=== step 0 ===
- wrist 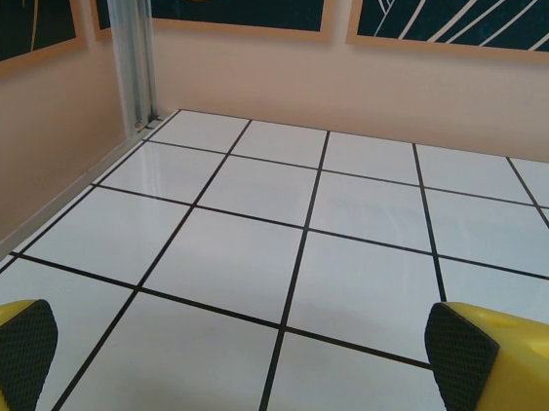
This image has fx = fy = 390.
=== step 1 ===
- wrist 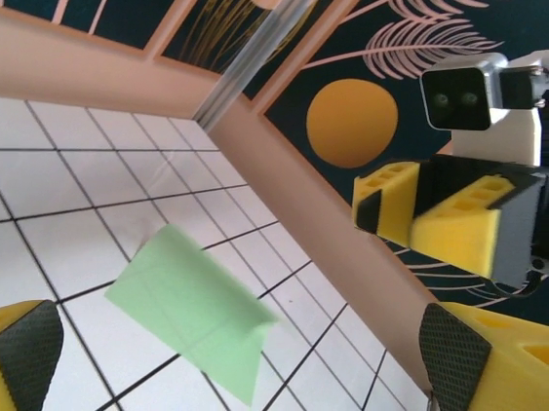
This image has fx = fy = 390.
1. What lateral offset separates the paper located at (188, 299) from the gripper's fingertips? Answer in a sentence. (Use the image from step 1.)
Compared with the fingertips, the paper located at (188, 299) sits off to the side by 5.9 cm to the left.
